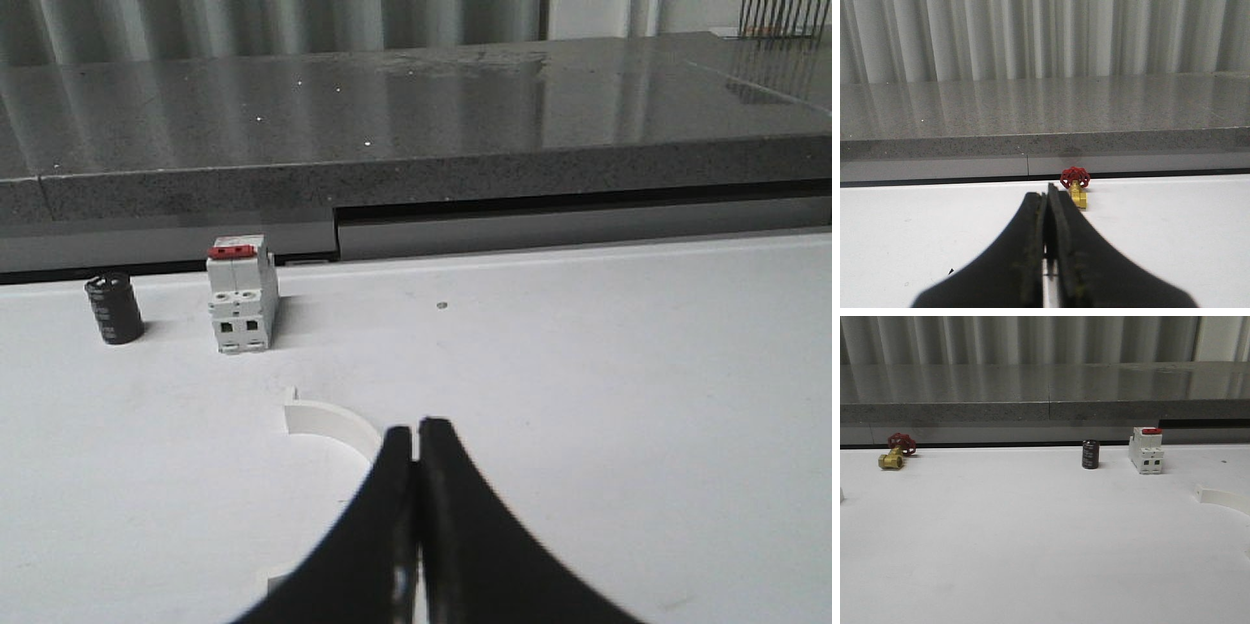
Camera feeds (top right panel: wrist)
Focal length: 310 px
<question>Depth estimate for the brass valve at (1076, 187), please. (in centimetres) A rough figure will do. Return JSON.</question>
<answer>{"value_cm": 53}</answer>
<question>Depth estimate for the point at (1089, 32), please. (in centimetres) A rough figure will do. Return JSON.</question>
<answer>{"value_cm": 106}</answer>
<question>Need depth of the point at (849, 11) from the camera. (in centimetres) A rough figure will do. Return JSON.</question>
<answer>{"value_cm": 110}</answer>
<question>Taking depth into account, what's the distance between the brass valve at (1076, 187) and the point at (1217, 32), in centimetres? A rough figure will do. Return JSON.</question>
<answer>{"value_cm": 84}</answer>
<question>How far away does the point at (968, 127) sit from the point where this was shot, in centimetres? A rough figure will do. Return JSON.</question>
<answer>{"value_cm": 63}</answer>
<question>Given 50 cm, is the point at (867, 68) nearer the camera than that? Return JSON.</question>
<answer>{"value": false}</answer>
